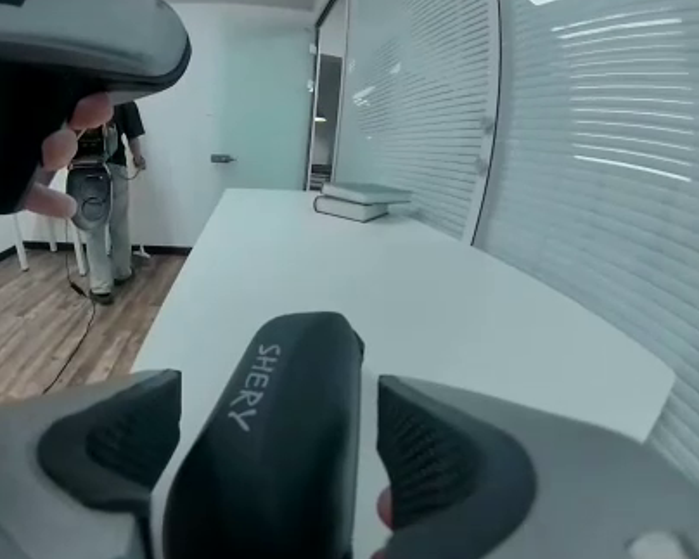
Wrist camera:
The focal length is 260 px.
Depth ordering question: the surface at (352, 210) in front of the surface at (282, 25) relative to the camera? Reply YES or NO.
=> YES
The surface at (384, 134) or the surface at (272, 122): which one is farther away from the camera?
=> The surface at (272, 122)
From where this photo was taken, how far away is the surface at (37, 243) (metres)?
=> 1.50 m
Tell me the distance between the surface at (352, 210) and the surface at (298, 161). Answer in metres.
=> 1.89 m
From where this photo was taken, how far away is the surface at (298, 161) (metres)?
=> 2.27 m
